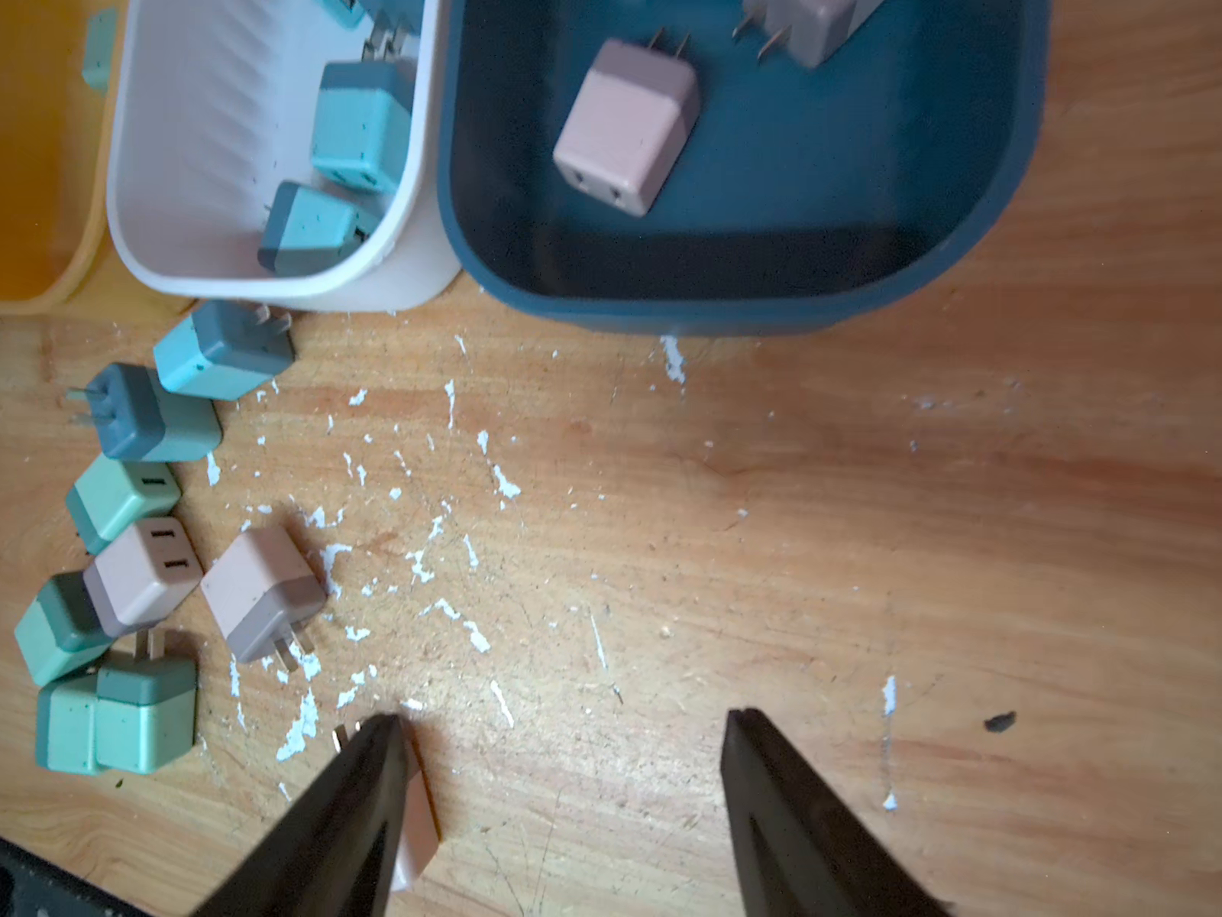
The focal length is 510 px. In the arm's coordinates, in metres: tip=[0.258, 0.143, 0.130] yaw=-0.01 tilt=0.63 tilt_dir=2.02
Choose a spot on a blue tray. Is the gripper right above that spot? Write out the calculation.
Blue tray: pixel (846, 173)
Where the gripper would land: (657, 612)
Gap right in the image ≈ 0.072 m
Gap up in the image ≈ 0.155 m
Image right, in the arm's axes = (cos(yaw), sin(yaw)) = (cos(-0.01), sin(-0.01)) = (1.000, -0.010)
Image up, in the arm's axes = (-sin(yaw), cos(yaw)) = (0.010, 1.000)
Move = gap right × image right + gap up × image up = 0.072 × (1.000, -0.010) + 0.155 × (0.010, 1.000) = (0.074, 0.154) m
Target = tip + move = (0.258, 0.143) + (0.074, 0.154) = (0.332, 0.297) m
Distance to move = √(0.074² + 0.154²) = 0.171 m
Lined up (within 0.02 m)? 0.171 ≥ 0.02, so no
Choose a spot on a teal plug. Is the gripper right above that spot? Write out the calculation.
Teal plug: pixel (62, 638)
Where the gripper would land: (657, 612)
Gap right in the image ≈ -0.314 m
Gap up in the image ≈ -0.030 m
Image right, in the arm's axes = (cos(yaw), sin(yaw)) = (cos(-0.01), sin(-0.01)) = (1.000, -0.010)
Image up, in the arm's axes = (-sin(yaw), cos(yaw)) = (0.010, 1.000)
Move = gap right × image right + gap up × image up = -0.314 × (1.000, -0.010) + (-0.030) × (0.010, 1.000) = (-0.314, -0.027) m
Target = tip + move = (0.258, 0.143) + (-0.314, -0.027) = (-0.056, 0.116) m
Distance to move = √((-0.314)² + (-0.027)²) = 0.315 m
Lined up (within 0.02 m)? 0.315 ≥ 0.02, so no
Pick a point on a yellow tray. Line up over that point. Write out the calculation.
Yellow tray: pixel (6, 240)
Where the gripper would land: (657, 612)
Gap right in the image ≈ -0.385 m
Gap up in the image ≈ 0.184 m
Image right, in the arm's axes = (cos(yaw), sin(yaw)) = (cos(-0.01), sin(-0.01)) = (1.000, -0.010)
Image up, in the arm's axes = (-sin(yaw), cos(yaw)) = (0.010, 1.000)
Move = gap right × image right + gap up × image up = -0.385 × (1.000, -0.010) + 0.184 × (0.010, 1.000) = (-0.383, 0.188) m
Target = tip + move = (0.258, 0.143) + (-0.383, 0.188) = (-0.125, 0.331) m
Distance to move = √((-0.383)² + 0.188²) = 0.427 m
Already lined up (within 0.02 m)? 0.427 ≥ 0.02, so no
